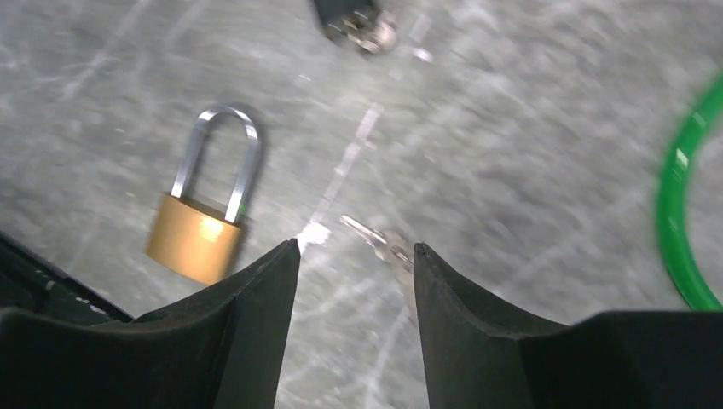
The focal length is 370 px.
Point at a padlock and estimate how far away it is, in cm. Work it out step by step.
Pixel: (194, 238)
Edges: (182, 274), (238, 108)
Apparent size = √((238 - 182)² + (274 - 108)²) = 175 px
Real size ≈ 11.2 cm
Distance from the camera = focal length · real size / apparent size = 370 · 11.2 / 175 = 23.7 cm
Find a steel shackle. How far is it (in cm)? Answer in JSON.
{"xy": [245, 179], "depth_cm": 23.8}
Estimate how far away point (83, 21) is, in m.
0.25
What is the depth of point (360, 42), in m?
0.22
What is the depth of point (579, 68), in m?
0.20
